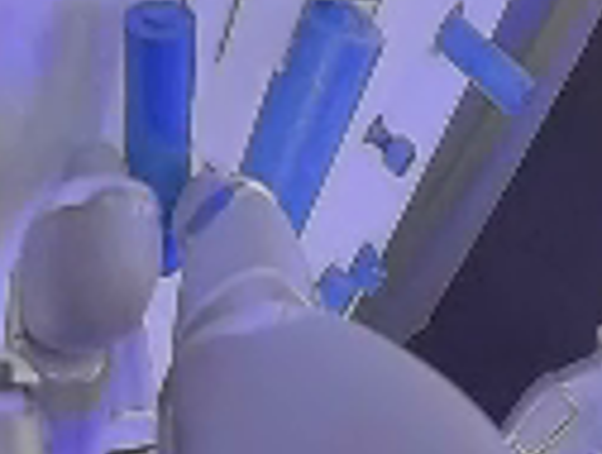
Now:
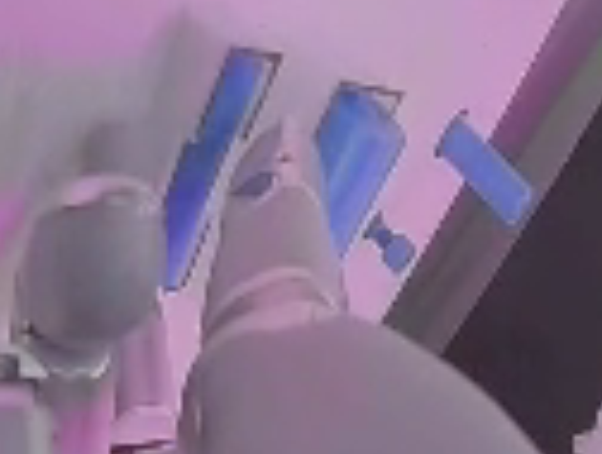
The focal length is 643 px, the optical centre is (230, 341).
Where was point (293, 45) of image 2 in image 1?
out of view
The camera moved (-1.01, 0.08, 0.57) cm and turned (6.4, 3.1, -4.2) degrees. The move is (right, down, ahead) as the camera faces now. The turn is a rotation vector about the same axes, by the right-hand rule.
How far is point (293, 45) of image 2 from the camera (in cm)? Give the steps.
Same point in image 1: out of view, so can't triangulate
Depth by eye ≈ 15.5 cm
